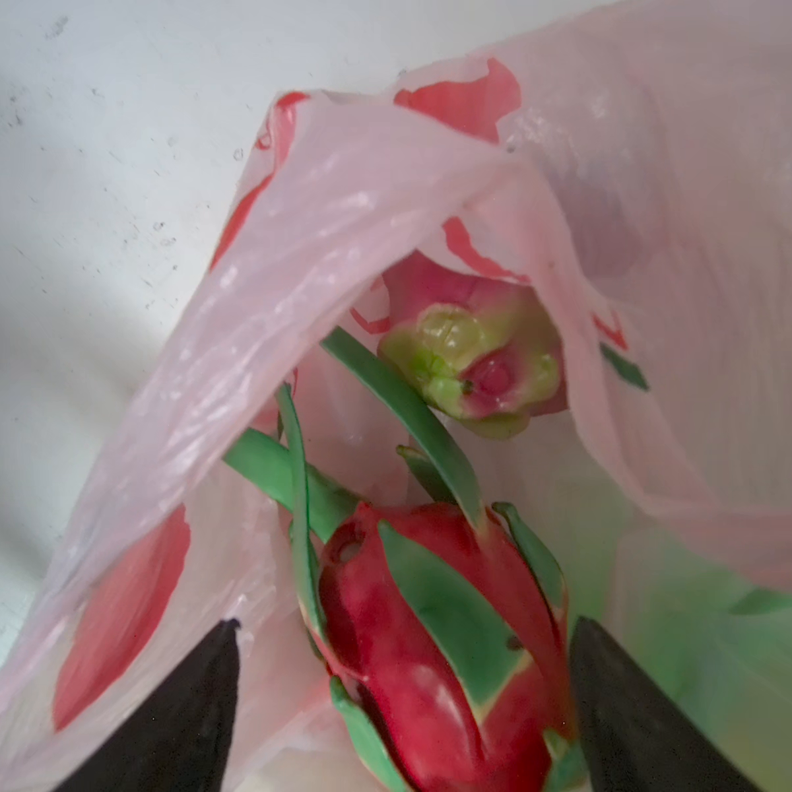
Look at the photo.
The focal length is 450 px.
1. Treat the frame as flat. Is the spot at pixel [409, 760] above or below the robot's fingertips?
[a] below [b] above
[a] below
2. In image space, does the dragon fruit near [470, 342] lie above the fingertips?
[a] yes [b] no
[a] yes
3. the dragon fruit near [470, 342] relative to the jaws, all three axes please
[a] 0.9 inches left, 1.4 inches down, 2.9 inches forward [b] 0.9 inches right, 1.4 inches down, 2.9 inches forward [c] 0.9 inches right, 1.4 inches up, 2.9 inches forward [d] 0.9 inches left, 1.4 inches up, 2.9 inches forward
[c] 0.9 inches right, 1.4 inches up, 2.9 inches forward
